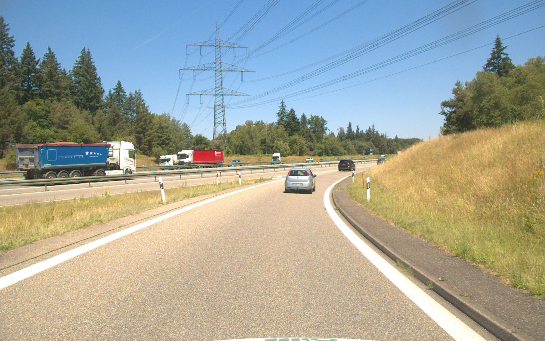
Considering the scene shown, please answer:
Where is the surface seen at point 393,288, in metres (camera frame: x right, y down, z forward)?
(1.59, 1.58, 6.26)

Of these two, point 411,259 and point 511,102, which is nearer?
point 411,259

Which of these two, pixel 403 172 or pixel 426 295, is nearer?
pixel 426 295

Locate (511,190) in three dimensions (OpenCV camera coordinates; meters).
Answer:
(6.36, 0.59, 12.45)

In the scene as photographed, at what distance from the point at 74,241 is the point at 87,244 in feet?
1.99

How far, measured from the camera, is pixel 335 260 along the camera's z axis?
818cm

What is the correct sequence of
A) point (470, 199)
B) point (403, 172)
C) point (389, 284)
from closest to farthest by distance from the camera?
point (389, 284), point (470, 199), point (403, 172)

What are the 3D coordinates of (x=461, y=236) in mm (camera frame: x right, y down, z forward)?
(3696, 1306, 9154)

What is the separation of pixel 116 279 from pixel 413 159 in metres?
30.2

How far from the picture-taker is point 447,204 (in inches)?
560

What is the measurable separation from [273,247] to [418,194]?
35.8 feet

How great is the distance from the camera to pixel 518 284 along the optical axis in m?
5.81

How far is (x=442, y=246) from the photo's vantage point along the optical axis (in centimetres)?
869

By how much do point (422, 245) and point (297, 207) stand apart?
1040cm

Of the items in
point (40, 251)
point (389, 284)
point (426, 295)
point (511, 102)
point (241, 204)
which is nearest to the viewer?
point (426, 295)

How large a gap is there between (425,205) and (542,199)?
3958 mm

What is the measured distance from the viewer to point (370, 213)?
15.6 metres

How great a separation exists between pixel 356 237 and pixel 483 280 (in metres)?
5.41

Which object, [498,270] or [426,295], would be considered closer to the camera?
[426,295]

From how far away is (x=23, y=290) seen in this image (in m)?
5.63

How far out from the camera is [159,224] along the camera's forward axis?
1239cm

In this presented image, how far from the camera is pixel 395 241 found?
9.88 meters

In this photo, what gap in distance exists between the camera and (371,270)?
7.41 metres
